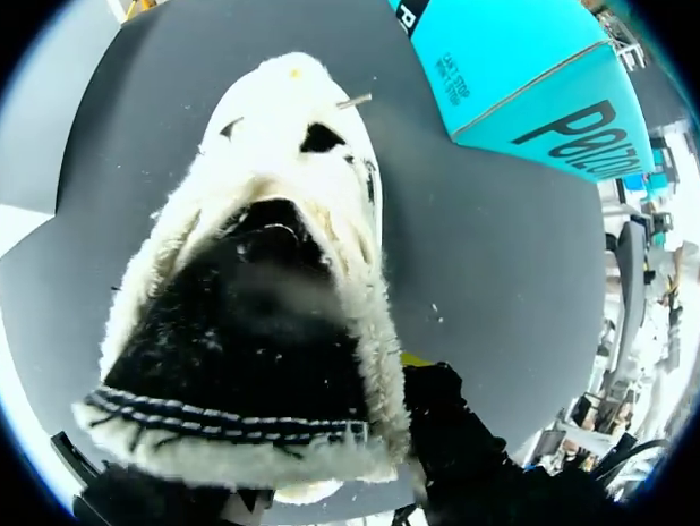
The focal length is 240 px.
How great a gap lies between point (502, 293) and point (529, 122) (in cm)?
14.1

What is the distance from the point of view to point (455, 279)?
165mm

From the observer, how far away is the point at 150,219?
0.12m

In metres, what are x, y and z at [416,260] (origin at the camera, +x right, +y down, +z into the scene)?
(0.045, -0.002, 0.157)

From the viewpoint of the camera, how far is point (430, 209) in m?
0.16

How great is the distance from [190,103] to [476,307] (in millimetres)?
272

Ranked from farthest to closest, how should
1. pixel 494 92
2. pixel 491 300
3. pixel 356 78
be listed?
pixel 491 300 → pixel 356 78 → pixel 494 92

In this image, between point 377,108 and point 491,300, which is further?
point 491,300

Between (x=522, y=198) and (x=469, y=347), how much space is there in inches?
5.88

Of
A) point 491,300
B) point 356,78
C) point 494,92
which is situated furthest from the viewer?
point 491,300

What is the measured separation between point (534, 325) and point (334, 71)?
30.1 centimetres

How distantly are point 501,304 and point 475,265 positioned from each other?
0.160 ft

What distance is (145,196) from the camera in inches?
4.55

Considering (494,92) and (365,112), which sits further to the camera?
(365,112)

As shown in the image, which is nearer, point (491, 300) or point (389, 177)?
point (389, 177)

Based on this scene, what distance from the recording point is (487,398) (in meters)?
0.18

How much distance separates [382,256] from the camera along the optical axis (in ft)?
0.50

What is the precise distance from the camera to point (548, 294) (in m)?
0.20

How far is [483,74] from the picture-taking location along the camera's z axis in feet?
0.33

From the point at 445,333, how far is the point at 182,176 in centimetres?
21.6

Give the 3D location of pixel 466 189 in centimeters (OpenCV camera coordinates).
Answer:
(9.1, -5.7, 16.6)

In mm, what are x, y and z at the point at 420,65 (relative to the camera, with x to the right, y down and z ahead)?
(65, -180, 156)

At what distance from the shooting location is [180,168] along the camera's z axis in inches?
4.78
